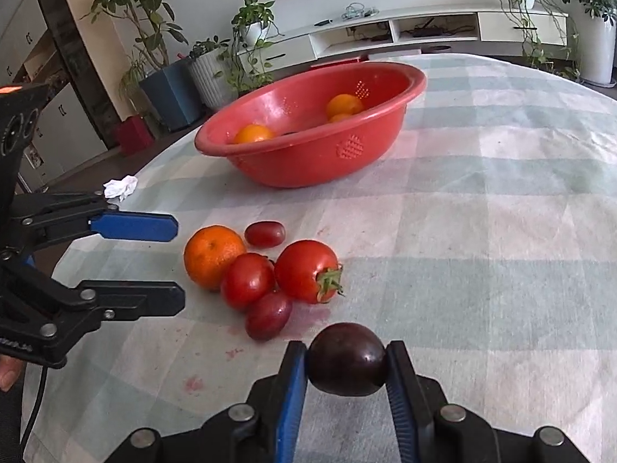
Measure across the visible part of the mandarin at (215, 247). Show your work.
Physical span ≈ 3.9 cm
Edges: (192, 281), (230, 228)
Span in pixels = √((230 − 192)² + (281 − 228)²) = 65 px
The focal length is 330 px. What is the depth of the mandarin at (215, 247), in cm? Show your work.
Distance = focal length × physical span / span in pixels = 330 × 3.9 / 65 = 19.8 cm
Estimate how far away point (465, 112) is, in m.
0.287
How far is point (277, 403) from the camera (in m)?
0.085
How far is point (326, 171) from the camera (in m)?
0.227
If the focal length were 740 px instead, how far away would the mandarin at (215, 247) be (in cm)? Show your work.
Distance = focal length × physical span / span in pixels = 740 × 3.9 / 65 = 44.4 cm
